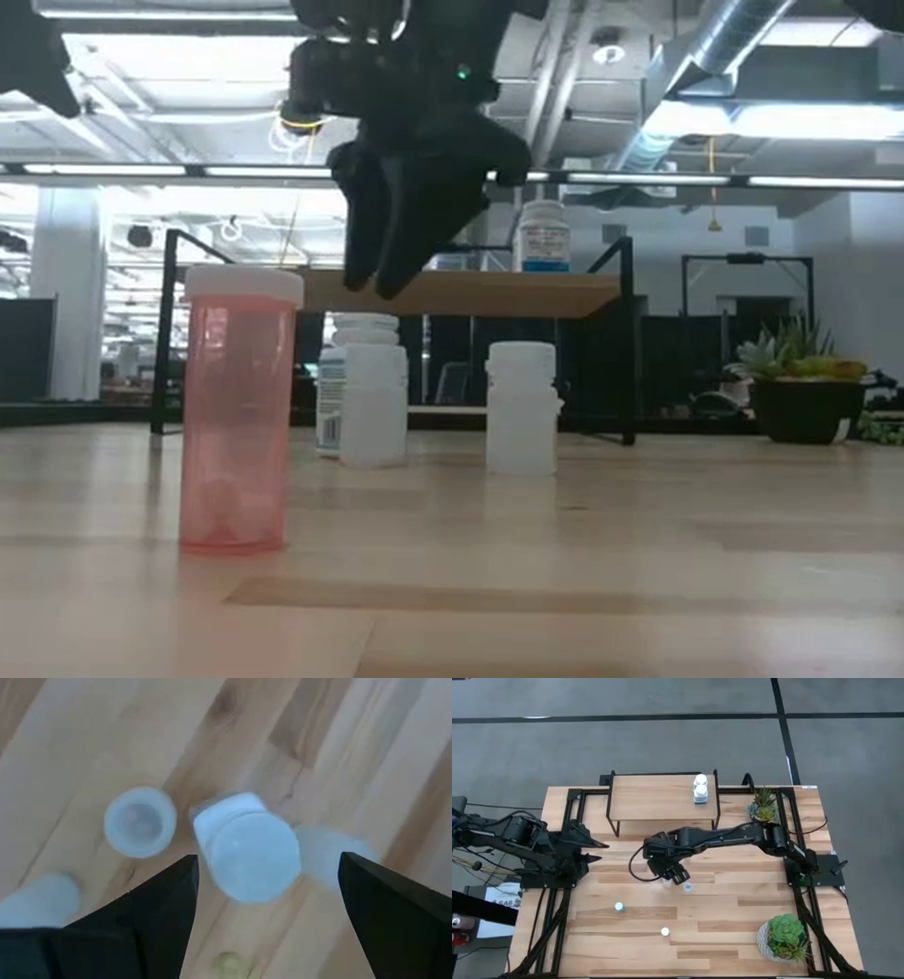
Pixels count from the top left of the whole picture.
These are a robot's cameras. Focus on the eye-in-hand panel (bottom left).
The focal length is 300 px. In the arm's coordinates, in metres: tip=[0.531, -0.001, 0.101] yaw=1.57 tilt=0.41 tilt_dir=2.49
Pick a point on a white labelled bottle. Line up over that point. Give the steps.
White labelled bottle: pixel (247, 855)
Spot straight below the gripper: (255, 858)
Error right in the image ≈ -0.004 m
Error up in the image ≈ 0.002 m
Image right, in the arm's axes = (cos(yaw), sin(yaw)) = (cos(1.57), sin(1.57)) = (0.001, 1.000)
Image up, in the arm's axes = (-sin(yaw), cos(yaw)) = (-1.000, 0.001)
Move = error right × image right + error up × image up = -0.004 × (0.001, 1.000) + 0.002 × (-1.000, 0.001) = (-0.002, -0.004) m
New position = tip + move = (0.531, -0.001) + (-0.002, -0.004) = (0.529, -0.005) m
Length of the move = √((-0.002)² + (-0.004)²) = 0.004 m
Lined up to begin with (within 0.02 m)? 0.004 < 0.02, so yes
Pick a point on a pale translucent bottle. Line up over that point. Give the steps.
Pale translucent bottle: pixel (139, 821)
Spot straight below the gripper: (255, 858)
Error right in the image ≈ -0.048 m
Error up in the image ≈ 0.016 m
Image right, in the arm's axes = (cos(yaw), sin(yaw)) = (cos(1.57), sin(1.57)) = (0.001, 1.000)
Image up, in the arm's axes = (-sin(yaw), cos(yaw)) = (-1.000, 0.001)
Move = error right × image right + error up × image up = -0.048 × (0.001, 1.000) + 0.016 × (-1.000, 0.001) = (-0.016, -0.048) m
New position = tip + move = (0.531, -0.001) + (-0.016, -0.048) = (0.515, -0.049) m
Length of the move = √((-0.016)² + (-0.048)²) = 0.051 m
Lined up to begin with (within 0.02 m)? 0.051 ≥ 0.02, so no
